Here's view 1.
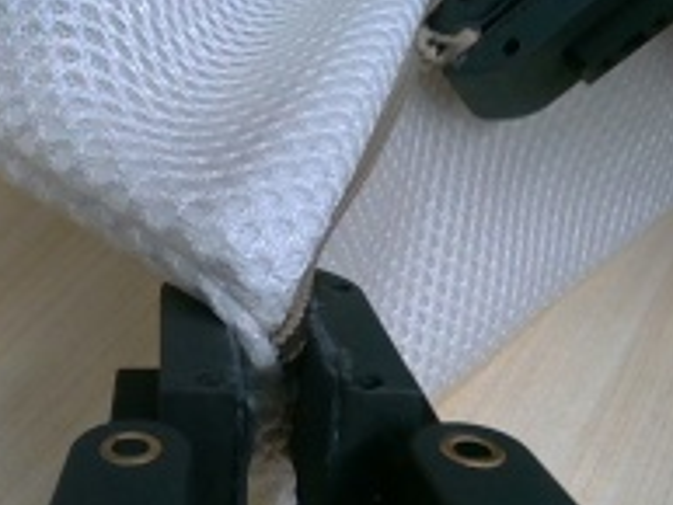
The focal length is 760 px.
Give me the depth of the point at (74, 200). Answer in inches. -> 3.8
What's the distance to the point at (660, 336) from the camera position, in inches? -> 7.9
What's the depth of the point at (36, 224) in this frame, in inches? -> 6.3
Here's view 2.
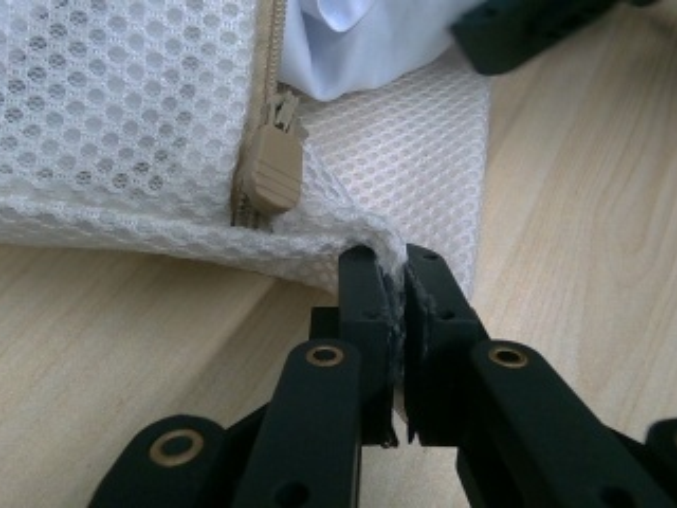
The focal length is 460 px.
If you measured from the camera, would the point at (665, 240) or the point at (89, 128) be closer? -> point at (89, 128)
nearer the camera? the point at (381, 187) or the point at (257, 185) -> point at (257, 185)
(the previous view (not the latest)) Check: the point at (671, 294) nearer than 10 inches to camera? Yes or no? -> Yes.
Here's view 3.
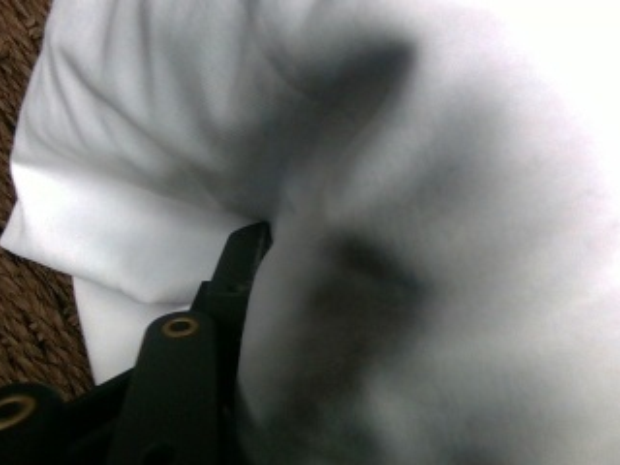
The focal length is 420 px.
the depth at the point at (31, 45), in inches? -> 4.7
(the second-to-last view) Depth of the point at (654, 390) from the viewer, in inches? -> 5.2
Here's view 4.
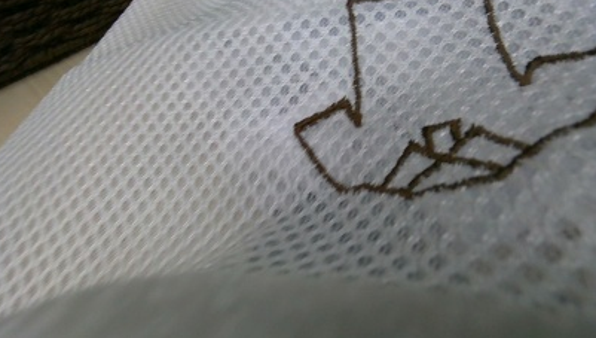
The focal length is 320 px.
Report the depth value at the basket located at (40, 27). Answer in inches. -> 7.3
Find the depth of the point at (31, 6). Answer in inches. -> 7.0
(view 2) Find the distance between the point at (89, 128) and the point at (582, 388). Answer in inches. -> 5.6
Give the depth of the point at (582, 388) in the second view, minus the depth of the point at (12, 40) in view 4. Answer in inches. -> -2.1
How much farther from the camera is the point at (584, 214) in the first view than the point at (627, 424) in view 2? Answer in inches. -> 2.8
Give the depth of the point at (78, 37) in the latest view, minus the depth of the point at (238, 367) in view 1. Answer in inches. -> 4.8
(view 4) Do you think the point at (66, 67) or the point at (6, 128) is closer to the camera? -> point at (6, 128)
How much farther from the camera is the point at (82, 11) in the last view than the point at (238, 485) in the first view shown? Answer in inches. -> 4.8
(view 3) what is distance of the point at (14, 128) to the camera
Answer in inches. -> 4.6
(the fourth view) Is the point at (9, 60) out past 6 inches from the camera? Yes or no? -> Yes.
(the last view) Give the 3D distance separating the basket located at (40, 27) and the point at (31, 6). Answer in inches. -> 0.4
